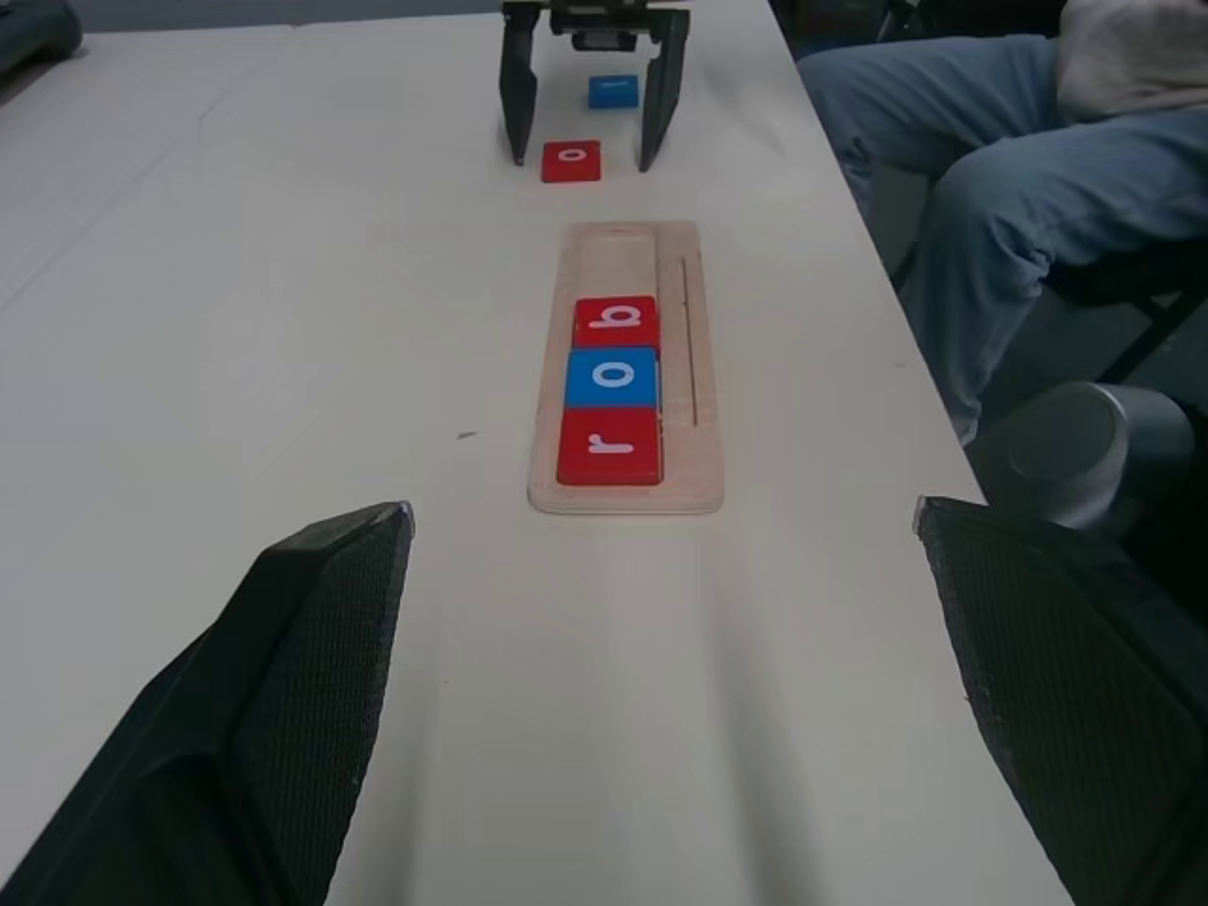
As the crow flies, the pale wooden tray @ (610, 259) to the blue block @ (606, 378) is 82 millimetres.
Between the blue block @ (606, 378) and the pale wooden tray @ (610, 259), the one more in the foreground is the blue block.
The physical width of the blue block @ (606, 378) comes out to 30 millimetres.
